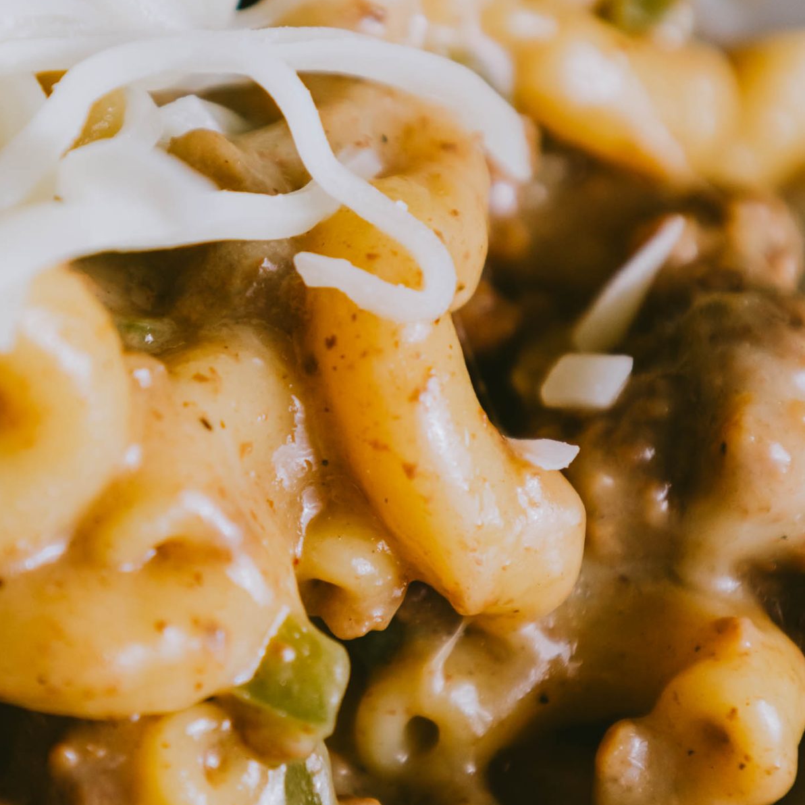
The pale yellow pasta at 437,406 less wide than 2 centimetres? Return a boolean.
true
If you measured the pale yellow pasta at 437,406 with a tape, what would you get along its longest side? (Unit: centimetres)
roughly 3.1 centimetres
